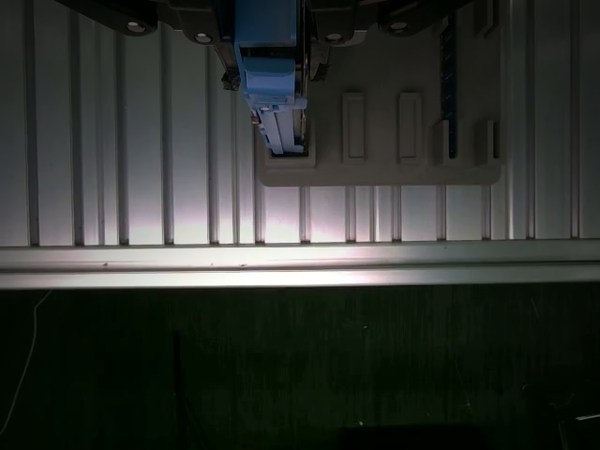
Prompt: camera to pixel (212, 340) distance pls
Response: roughly 1.140m

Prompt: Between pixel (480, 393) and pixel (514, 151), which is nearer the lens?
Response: pixel (514, 151)

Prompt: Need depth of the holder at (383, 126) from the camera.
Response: roughly 0.310m

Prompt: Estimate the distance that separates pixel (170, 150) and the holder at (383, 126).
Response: roughly 0.185m

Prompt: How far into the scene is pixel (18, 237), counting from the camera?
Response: roughly 0.324m

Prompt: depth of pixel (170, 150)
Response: roughly 0.323m

